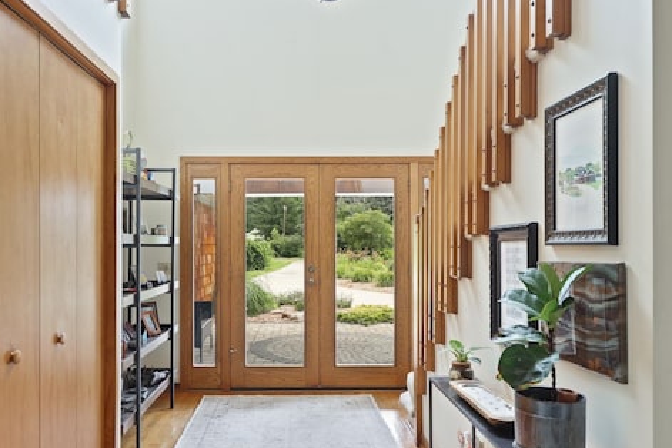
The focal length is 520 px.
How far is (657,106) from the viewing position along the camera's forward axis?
1332mm

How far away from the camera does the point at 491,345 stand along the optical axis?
92.0 inches

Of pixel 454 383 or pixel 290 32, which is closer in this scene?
pixel 454 383

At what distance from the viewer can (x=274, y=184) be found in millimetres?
4545

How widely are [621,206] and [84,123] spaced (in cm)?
212

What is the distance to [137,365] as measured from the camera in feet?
9.84

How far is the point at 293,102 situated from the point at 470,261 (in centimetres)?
251

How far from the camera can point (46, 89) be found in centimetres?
195

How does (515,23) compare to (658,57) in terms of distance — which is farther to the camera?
(515,23)

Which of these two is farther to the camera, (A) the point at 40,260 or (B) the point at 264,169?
(B) the point at 264,169

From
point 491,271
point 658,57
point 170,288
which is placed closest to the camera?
point 658,57

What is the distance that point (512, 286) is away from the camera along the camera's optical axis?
2.10 meters

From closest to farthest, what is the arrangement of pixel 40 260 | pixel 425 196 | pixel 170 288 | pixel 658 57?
pixel 658 57 < pixel 40 260 < pixel 425 196 < pixel 170 288

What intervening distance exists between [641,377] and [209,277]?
11.9 feet

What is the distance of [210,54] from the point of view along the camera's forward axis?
4.50m

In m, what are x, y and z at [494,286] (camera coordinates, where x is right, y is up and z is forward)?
(0.66, -0.26, 2.26)

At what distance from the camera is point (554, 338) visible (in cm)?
163

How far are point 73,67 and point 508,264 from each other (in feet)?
6.57

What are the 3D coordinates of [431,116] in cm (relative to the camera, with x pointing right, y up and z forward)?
(82, 93, 464)

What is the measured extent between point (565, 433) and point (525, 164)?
99cm

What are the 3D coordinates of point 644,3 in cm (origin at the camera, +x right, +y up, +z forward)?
(76, 54, 137)

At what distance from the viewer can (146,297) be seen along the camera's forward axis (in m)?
3.26

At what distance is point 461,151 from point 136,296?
1979 mm
